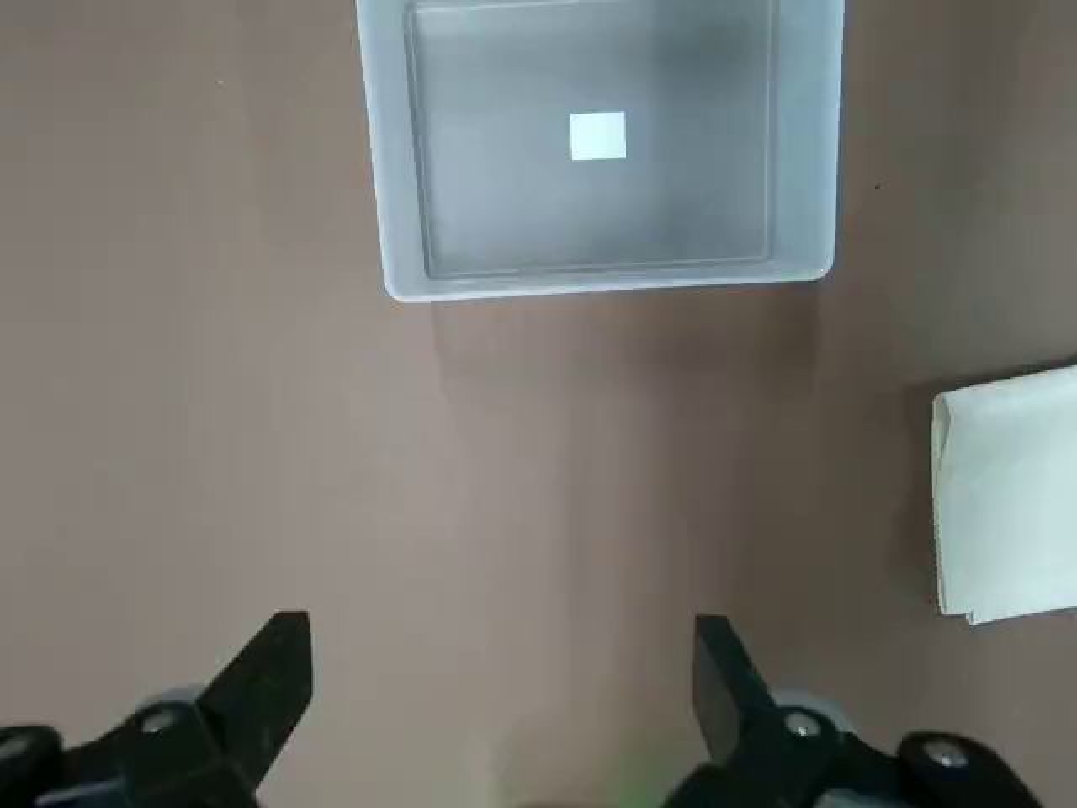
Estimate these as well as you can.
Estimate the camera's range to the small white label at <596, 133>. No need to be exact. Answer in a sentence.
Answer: From where the picture was taken, the small white label at <596, 133> is about 54 centimetres away.
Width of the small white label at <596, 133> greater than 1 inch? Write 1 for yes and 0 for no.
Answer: 1
